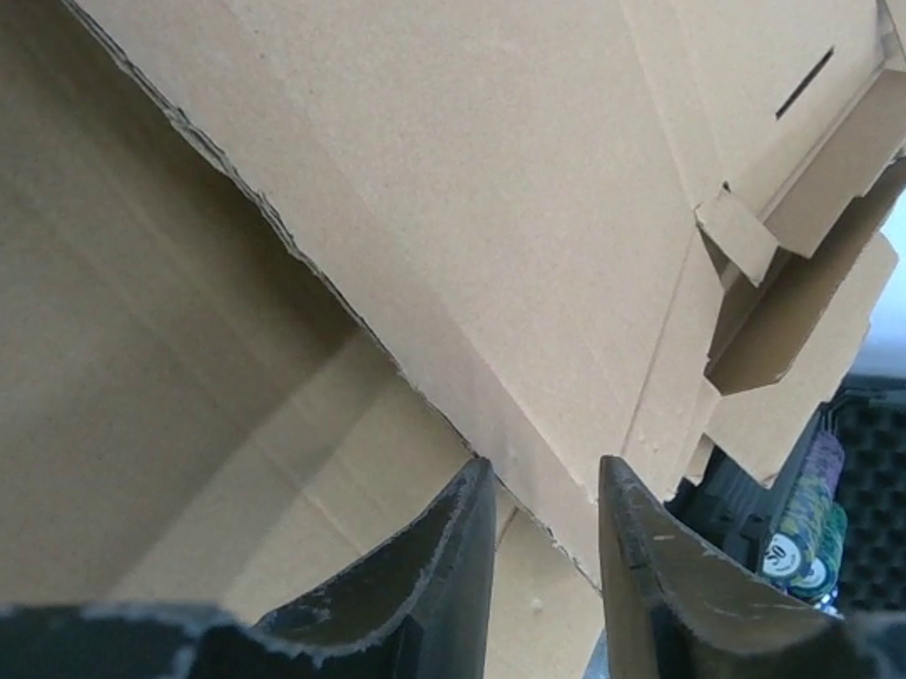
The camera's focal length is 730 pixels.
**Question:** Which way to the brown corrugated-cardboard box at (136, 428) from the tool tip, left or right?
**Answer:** left

